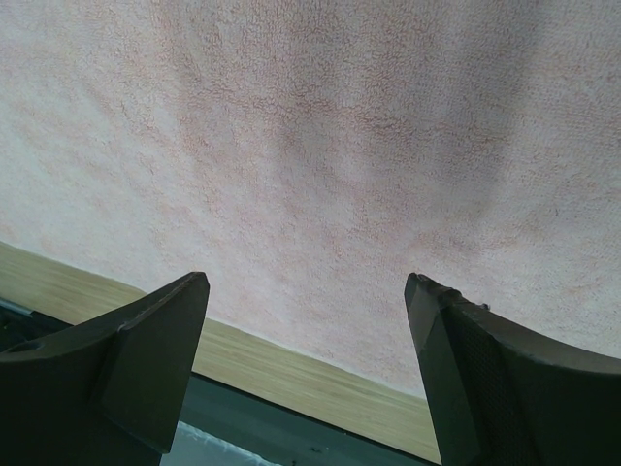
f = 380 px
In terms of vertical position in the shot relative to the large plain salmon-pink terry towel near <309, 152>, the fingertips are further down.
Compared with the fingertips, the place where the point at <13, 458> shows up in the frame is lower.
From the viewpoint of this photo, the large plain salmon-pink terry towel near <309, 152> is 7.2 inches away.
